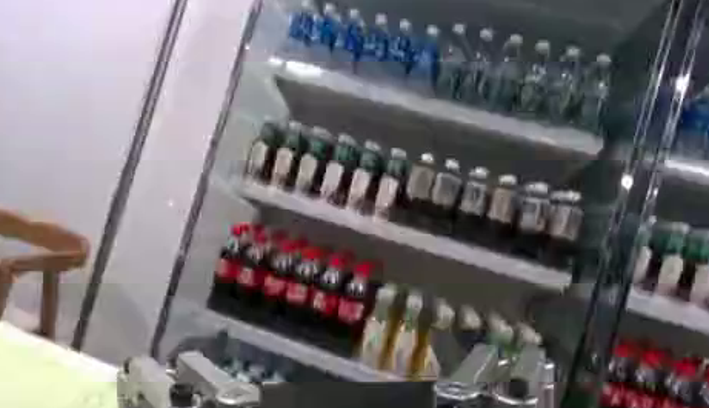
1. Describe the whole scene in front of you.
I see a tilted view of a display case whose white shelves hold rows of bottled drinks, including blue-labelled, green-capped and red-capped ones, with more bottles in another section at the right. A wooden chair stands by a pale wall at the left, near a light yellowish surface in the lower corner. Parts of my metallic gripper show along the bottom edge.
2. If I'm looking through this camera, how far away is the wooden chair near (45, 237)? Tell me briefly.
Depth: 168 cm.
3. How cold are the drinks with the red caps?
I can't tell from a photo.
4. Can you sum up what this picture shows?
It shows shelves of bottled drinks in a display case, seen at a slant from above a robot gripper, with part of a wooden chair off to the left.
